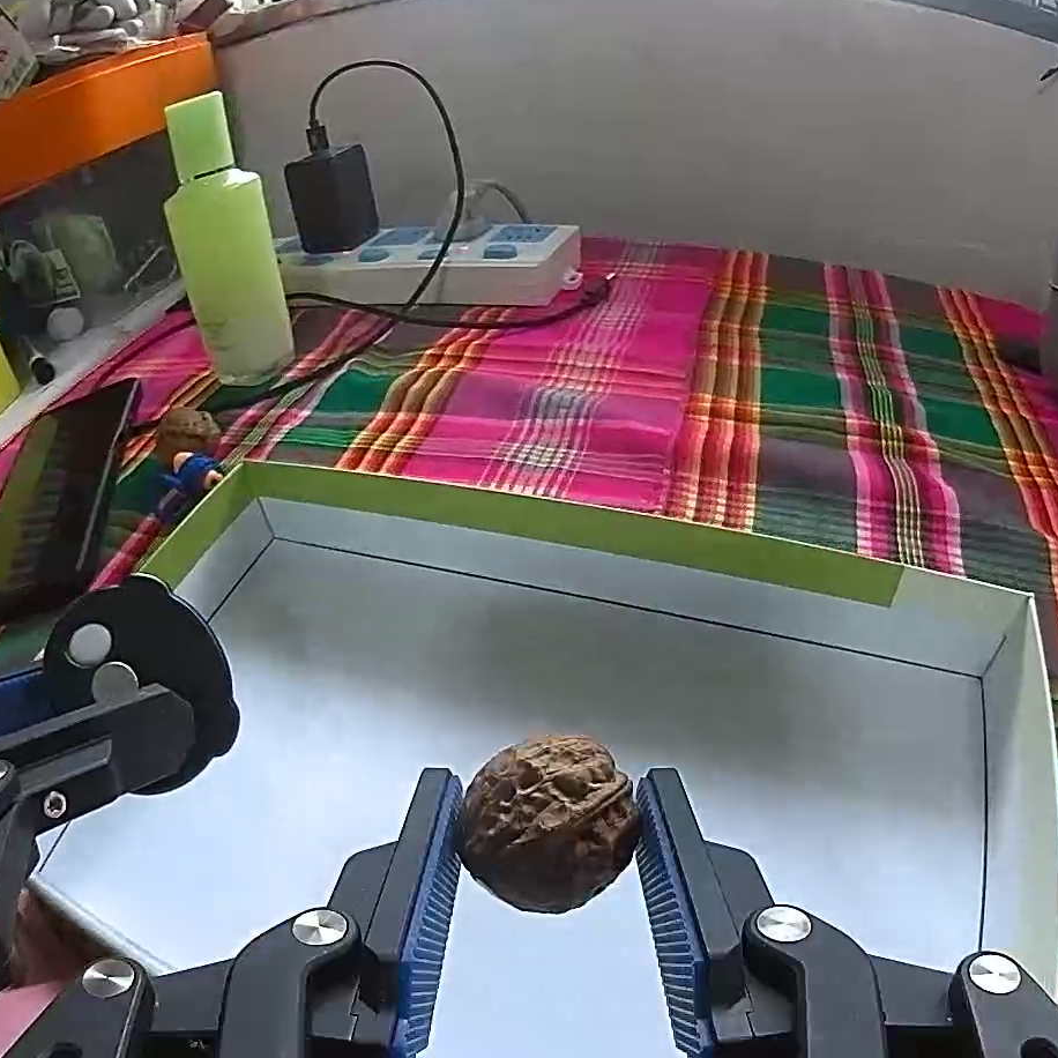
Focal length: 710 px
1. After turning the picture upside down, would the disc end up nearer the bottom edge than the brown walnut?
yes
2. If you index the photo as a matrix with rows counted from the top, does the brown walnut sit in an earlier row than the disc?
no
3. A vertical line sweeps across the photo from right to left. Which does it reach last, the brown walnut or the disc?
the disc
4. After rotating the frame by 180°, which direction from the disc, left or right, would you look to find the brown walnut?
left
